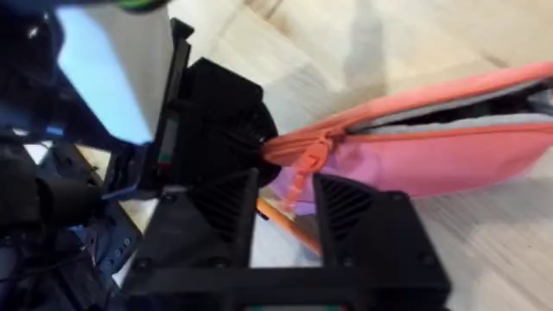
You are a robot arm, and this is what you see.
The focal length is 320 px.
From where this photo was taken, how far away is the pen at [286, 225]? Answer in a sentence. The pen at [286, 225] appears at a camera distance of 319 mm.
Can you tell how far the spot at pixel [204, 157] is from the camera? Answer in a sentence. The camera's distance to the spot at pixel [204, 157] comes out to 185 mm.
distance the pen at [286, 225] and the spot at pixel [134, 16]
Answer in a sentence. The distance separating the pen at [286, 225] and the spot at pixel [134, 16] is roughly 250 mm.
Determine whether the spot at pixel [89, 128] is positioned farther from the camera than the spot at pixel [81, 84]. (yes/no) Yes.
